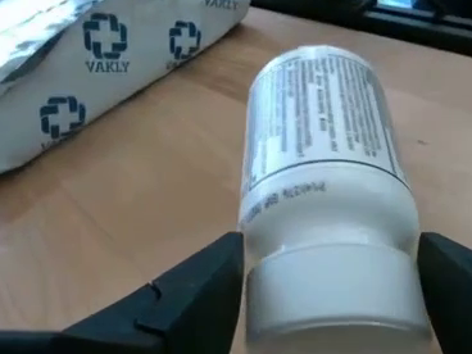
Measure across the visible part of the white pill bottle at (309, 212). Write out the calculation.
Actual size ≈ 4.5 cm
Edges: (239, 216), (416, 207)
Size in the image = √((416 - 239)² + (216 - 207)²) = 177 px
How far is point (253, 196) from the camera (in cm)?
10.6
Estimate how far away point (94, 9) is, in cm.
20.9
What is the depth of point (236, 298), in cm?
9.6
